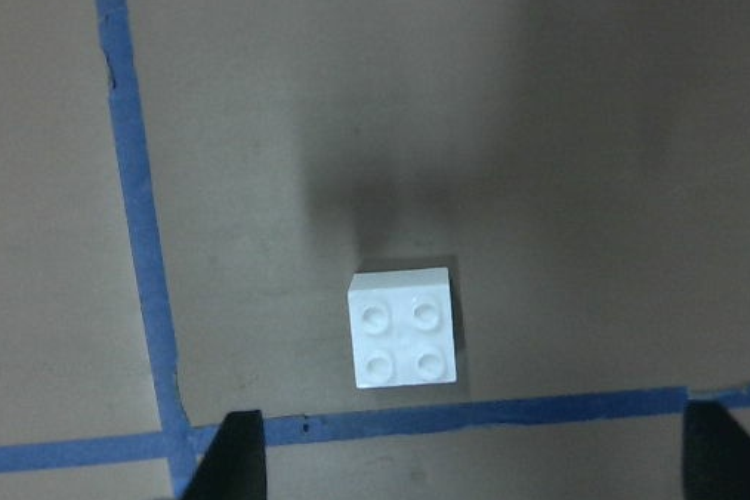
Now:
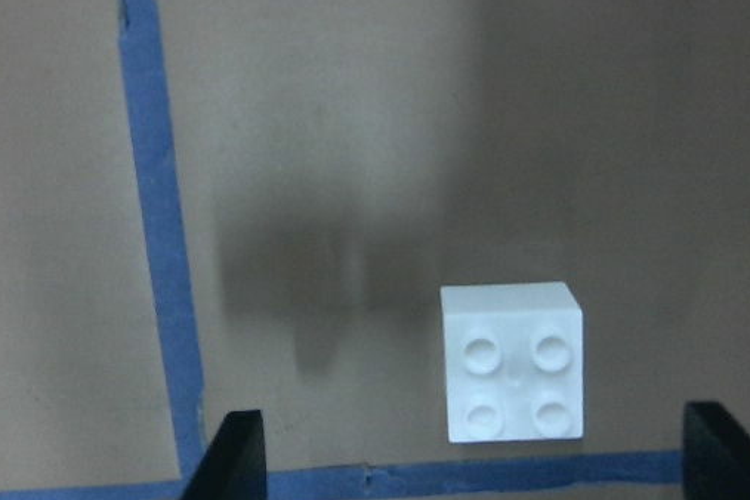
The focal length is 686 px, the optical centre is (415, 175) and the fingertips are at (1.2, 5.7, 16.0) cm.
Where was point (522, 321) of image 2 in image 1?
[405, 294]
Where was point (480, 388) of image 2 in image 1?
[375, 345]
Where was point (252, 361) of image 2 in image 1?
[213, 335]
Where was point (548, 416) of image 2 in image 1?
[427, 365]
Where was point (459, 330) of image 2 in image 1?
[359, 303]
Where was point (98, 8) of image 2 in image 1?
[93, 75]
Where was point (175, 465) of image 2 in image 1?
[157, 419]
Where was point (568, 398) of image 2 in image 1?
[441, 351]
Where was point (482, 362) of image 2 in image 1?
[376, 325]
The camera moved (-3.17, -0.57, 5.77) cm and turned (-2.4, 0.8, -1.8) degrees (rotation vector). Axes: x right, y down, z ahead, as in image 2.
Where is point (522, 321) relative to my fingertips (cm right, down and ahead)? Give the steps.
Same point in image 1: (405, 294)
Lens distortion: small
Corrected for the turn = (405, 294) rotated by (2.4, -0.8, 1.8) degrees = (392, 264)
Parallax in x = 392 - 522 = -130 px
Pixels from centre = 392 - 415 = -23 px
Depth = (focal length · move right - pixels from centre · move ahead) / parallax = (686 · (-3.17) - (-23) · 5.77) / (-130) = (-2174.62 - (-132.71)) / (-130) = -2041.91 / (-130) = 15.7 cm
Right of the camera = (x - centre x) · depth / focal length = (522 - 415) · 15.7 / 686 = 2.4 cm
Down from the camera = (y - centre y) · depth / focal length = (321 - 175) · 15.7 / 686 = 3.3 cm
Offset = (right, down, depth) - fingertips = (2.4, 3.3, 15.7) - (1.2, 5.7, 16.0) = (1.2, -2.4, -0.3) cm
Between the fingers? no
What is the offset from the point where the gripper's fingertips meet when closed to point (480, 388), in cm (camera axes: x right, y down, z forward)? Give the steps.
Same point in image 1: (375, 345)
Lens distortion: small
Corrected for the turn = (375, 345) rotated by (2.4, -0.8, 1.8) degrees = (361, 313)
Parallax in x = 361 - 480 = -119 px
Pixels from centre = 361 - 415 = -54 px
Depth = (focal length · move right - pixels from centre · move ahead) / parallax = (686 · (-3.17) - (-54) · 5.77) / (-119) = (-2174.62 - (-311.58)) / (-119) = -1863.04 / (-119) = 15.7 cm
Right of the camera = (x - centre x) · depth / focal length = (480 - 415) · 15.7 / 686 = 1.5 cm
Down from the camera = (y - centre y) · depth / focal length = (388 - 175) · 15.7 / 686 = 4.9 cm
Offset = (right, down, depth) - fingertips = (1.5, 4.9, 15.7) - (1.2, 5.7, 16.0) = (0.3, -0.8, -0.3) cm
Between the fingers? yes
